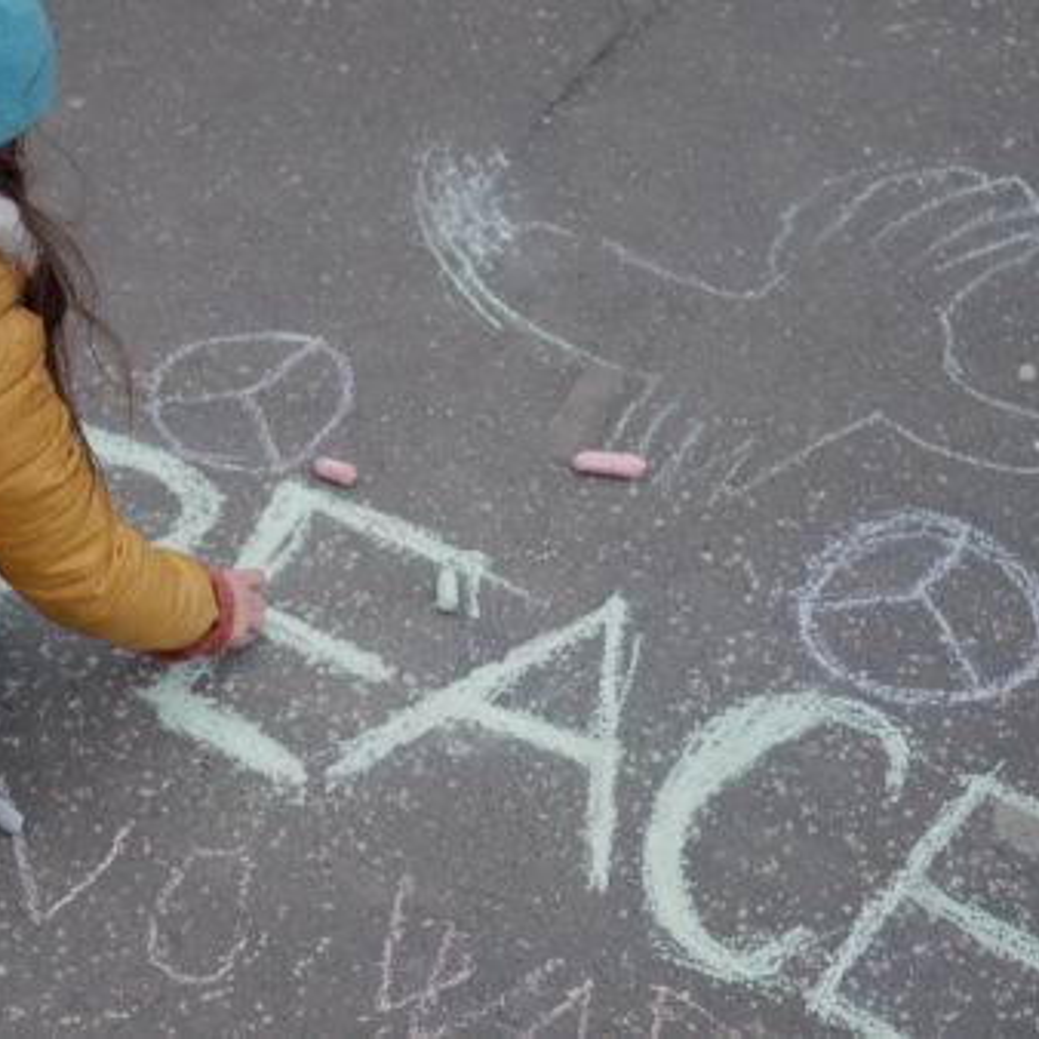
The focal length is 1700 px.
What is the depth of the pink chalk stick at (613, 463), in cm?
276.6
